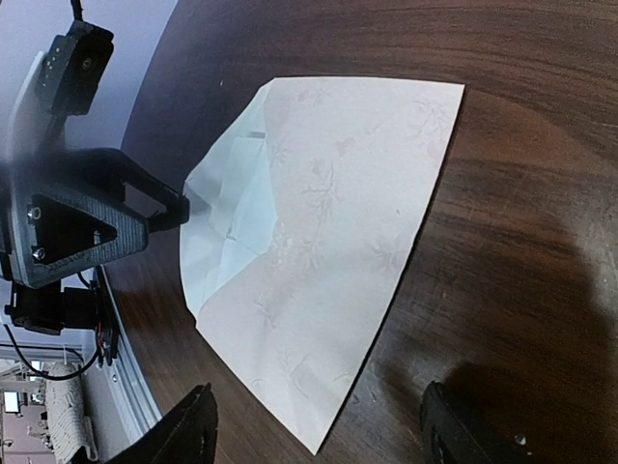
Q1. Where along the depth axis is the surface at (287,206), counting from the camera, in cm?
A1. 15.6 cm

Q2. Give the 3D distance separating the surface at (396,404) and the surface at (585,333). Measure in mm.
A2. 68 mm

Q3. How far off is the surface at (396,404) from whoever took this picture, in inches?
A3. 4.0 in

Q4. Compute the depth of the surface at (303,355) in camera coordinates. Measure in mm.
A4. 135 mm

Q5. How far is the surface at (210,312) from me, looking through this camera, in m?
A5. 0.192 m

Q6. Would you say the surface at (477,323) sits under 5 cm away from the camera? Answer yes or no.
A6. no

